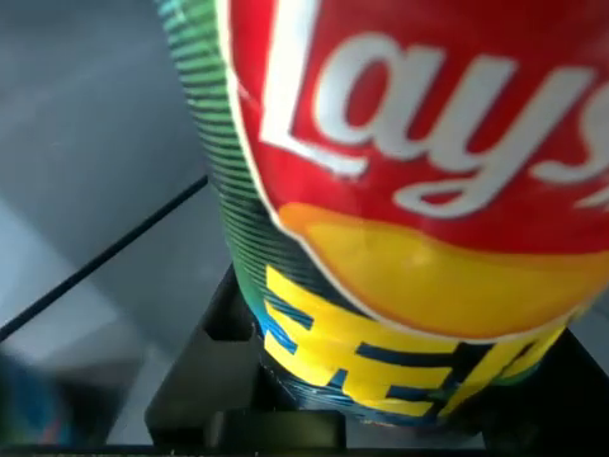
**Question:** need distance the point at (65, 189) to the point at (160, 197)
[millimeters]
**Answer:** About 55mm

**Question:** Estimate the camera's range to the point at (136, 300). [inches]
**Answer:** About 9in

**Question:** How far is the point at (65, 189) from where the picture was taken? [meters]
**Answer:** About 0.26m

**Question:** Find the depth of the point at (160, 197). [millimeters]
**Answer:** About 259mm

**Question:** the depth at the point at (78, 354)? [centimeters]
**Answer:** About 20cm

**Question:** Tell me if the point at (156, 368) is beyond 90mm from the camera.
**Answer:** Yes

